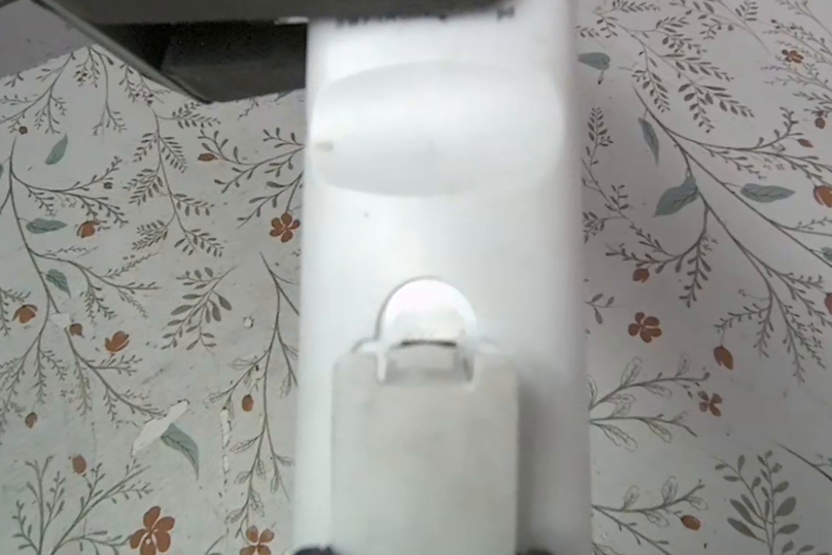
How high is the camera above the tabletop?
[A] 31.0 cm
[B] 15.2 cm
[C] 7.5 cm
[A] 31.0 cm
